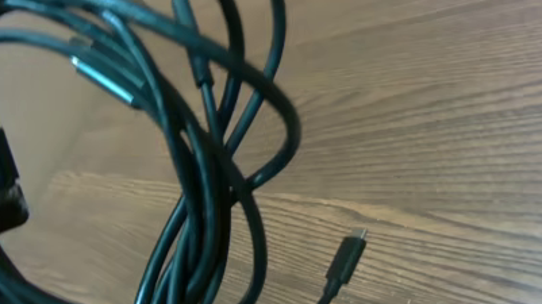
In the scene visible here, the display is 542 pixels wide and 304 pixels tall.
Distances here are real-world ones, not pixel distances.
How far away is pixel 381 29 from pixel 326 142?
14.4 cm

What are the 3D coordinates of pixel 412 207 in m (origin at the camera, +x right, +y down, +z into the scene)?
(0.105, 0.041, 0.326)

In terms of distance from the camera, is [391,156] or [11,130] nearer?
[391,156]

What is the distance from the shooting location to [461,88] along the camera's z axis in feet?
1.187

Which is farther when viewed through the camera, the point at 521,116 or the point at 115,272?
the point at 115,272

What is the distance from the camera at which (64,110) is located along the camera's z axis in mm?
885

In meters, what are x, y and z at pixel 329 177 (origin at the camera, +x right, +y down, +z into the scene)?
(0.052, 0.023, 0.395)

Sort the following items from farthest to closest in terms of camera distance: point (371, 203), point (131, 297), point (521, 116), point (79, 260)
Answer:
point (79, 260) → point (131, 297) → point (371, 203) → point (521, 116)

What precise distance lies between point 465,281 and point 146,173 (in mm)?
459

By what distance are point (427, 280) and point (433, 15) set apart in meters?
0.266

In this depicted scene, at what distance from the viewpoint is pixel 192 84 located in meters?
0.682

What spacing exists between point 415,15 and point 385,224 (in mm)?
232

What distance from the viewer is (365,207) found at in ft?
1.153

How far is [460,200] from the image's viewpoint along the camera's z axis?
0.307 m

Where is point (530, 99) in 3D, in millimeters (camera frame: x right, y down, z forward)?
(185, -37, 318)

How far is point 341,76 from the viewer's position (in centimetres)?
46.8

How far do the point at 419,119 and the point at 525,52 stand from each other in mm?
91

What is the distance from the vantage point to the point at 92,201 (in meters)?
0.676

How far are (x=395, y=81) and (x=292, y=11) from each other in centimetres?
25.6

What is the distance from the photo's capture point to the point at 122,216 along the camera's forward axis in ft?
1.932

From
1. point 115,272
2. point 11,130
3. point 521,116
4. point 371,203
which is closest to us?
point 521,116

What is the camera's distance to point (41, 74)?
855 millimetres

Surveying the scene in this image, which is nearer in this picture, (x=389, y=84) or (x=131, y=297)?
(x=389, y=84)
